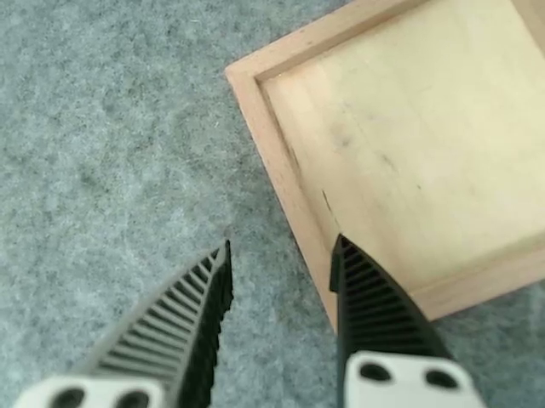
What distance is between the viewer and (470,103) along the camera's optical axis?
0.479ft

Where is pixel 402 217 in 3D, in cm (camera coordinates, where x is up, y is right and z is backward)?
(-0.5, 5.0, -14.6)

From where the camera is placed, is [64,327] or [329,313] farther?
[64,327]

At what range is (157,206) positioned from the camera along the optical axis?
169mm

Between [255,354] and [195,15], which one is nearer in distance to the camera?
[255,354]

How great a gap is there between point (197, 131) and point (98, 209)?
0.057 m

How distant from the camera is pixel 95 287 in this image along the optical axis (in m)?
0.170

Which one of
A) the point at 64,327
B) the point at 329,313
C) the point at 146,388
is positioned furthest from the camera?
the point at 64,327

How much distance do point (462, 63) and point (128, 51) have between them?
146 mm

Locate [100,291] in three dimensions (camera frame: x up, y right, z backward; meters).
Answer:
(-0.038, -0.075, -0.169)

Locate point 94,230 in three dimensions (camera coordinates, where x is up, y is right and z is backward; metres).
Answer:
(-0.012, -0.079, -0.173)

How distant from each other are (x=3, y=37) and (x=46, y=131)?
0.062 m

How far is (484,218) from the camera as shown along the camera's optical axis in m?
0.140

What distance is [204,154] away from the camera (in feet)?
0.549

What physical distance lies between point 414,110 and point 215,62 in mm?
87

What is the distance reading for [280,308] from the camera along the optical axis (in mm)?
153

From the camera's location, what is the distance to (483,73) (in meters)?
0.146

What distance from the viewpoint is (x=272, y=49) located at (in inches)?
6.27

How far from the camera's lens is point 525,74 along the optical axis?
14.3cm

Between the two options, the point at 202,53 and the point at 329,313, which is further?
the point at 202,53

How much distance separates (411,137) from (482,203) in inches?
1.39

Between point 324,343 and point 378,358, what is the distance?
3.05 inches

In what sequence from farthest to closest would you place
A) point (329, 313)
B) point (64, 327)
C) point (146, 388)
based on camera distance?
point (64, 327) > point (329, 313) > point (146, 388)
